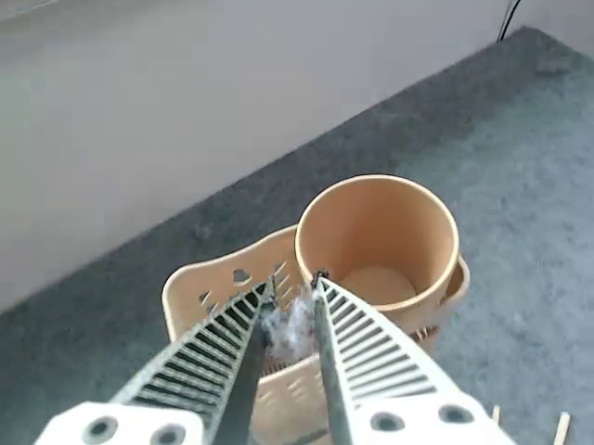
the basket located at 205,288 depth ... 23.6 cm
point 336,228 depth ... 22.8 cm
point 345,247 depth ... 24.3 cm
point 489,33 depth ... 55.5 cm
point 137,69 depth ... 33.8 cm
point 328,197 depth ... 20.9 cm
